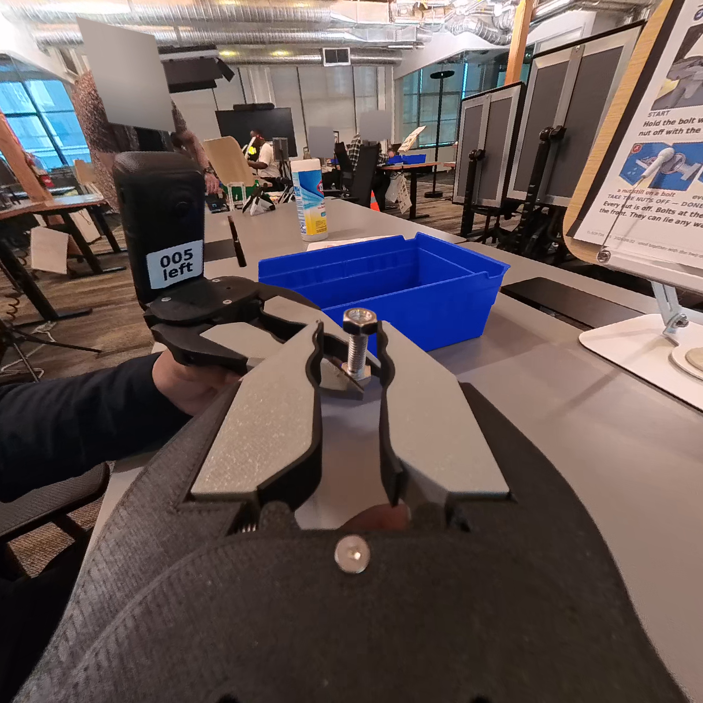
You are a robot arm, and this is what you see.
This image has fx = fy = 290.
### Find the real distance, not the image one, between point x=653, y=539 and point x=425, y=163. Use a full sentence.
The straight-line distance between point x=653, y=539 and point x=425, y=163 is 483.0 cm.

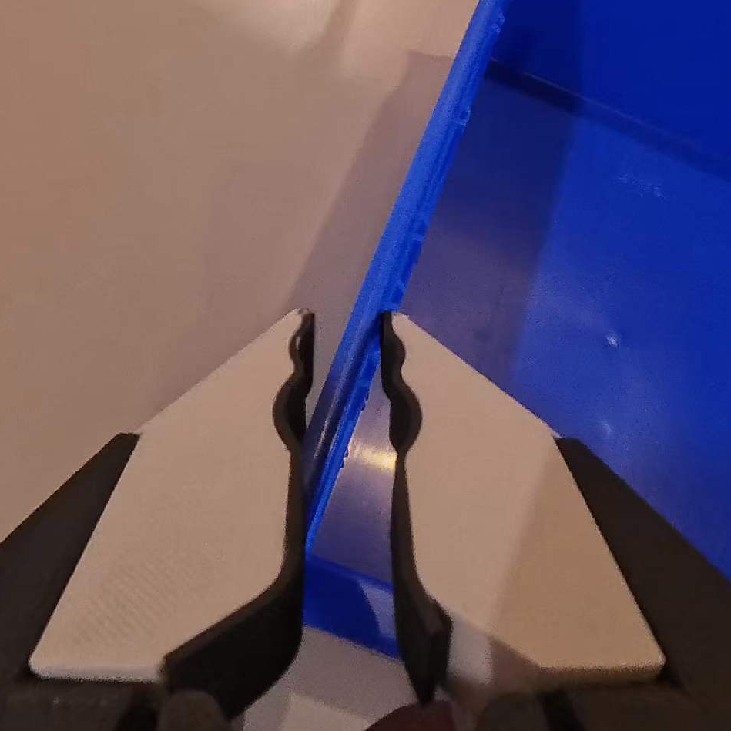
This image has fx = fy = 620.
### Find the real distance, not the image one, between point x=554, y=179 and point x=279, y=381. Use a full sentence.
The straight-line distance between point x=554, y=179 and point x=279, y=381 is 22.9 cm.

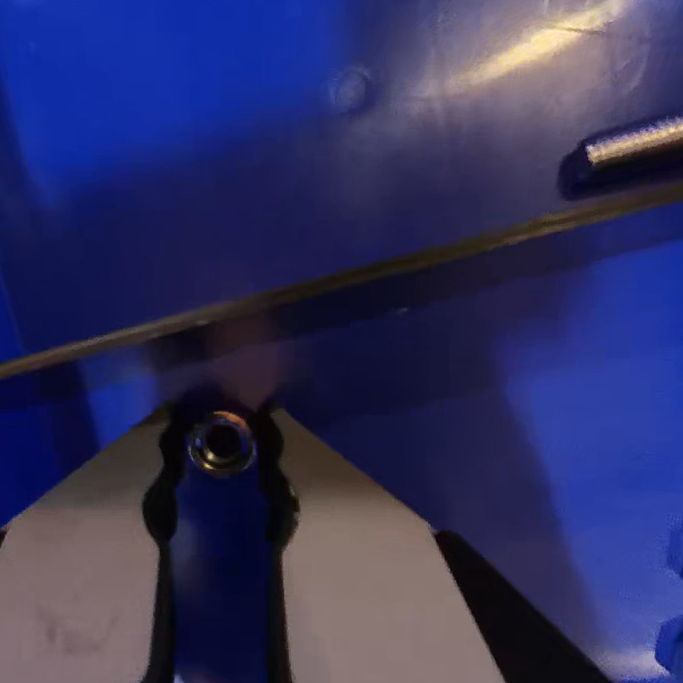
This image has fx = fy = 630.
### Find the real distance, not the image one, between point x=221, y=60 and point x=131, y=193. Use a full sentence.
The straight-line distance between point x=221, y=60 and point x=131, y=193 is 3.5 cm.

